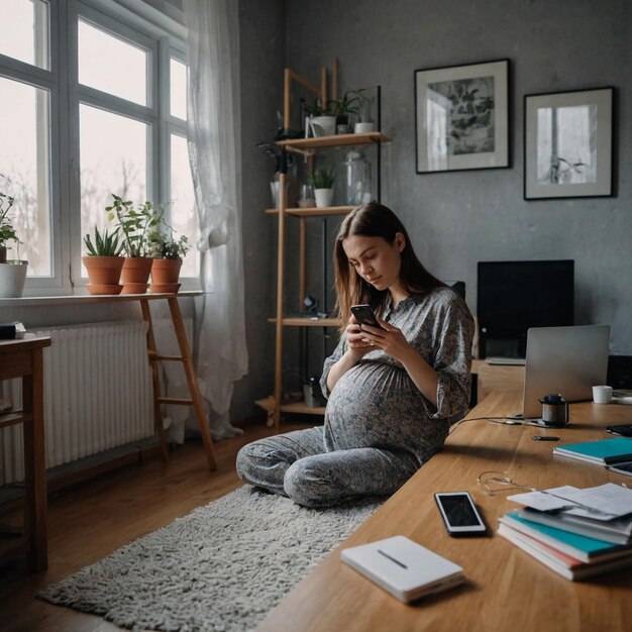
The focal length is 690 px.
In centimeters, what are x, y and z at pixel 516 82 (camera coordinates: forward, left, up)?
(405, -118, 138)

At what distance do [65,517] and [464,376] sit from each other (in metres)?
1.56

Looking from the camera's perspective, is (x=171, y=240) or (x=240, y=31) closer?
(x=171, y=240)

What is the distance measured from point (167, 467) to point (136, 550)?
1135 millimetres

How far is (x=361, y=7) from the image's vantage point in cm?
439

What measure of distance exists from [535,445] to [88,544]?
146cm

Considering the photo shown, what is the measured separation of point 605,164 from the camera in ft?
12.7

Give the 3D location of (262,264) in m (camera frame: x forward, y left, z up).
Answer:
(4.54, 0.35, 0.34)

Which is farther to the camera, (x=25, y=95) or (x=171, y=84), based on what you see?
(x=171, y=84)

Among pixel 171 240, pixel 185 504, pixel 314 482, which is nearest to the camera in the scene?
pixel 314 482

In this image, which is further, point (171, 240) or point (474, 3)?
point (474, 3)

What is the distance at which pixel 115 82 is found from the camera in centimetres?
331

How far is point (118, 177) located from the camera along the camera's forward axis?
3365mm

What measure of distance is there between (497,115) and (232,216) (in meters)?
1.71

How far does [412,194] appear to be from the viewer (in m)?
4.31

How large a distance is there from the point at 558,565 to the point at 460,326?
1.07 meters

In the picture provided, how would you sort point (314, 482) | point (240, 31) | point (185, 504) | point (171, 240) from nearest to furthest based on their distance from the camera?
point (314, 482) → point (185, 504) → point (171, 240) → point (240, 31)

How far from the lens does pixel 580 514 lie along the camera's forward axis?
1.05 m

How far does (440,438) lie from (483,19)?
116 inches

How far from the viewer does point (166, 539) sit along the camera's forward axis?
2207 millimetres

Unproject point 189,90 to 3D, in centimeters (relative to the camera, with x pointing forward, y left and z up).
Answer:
(347, 64, 114)

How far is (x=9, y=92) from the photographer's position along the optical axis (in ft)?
8.88

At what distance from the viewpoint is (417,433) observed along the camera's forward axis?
7.02 feet
